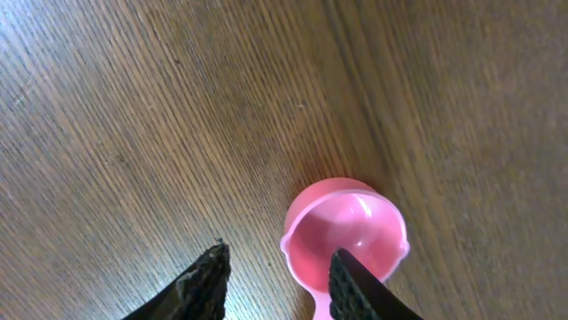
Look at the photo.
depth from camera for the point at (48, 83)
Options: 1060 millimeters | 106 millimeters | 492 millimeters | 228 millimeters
106 millimeters
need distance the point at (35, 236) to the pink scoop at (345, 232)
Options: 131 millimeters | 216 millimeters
131 millimeters
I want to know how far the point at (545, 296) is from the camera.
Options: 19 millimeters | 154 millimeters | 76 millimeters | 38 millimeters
154 millimeters
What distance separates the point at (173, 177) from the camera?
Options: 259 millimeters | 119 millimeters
119 millimeters
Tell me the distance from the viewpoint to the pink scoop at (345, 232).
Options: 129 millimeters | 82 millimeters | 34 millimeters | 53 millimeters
129 millimeters
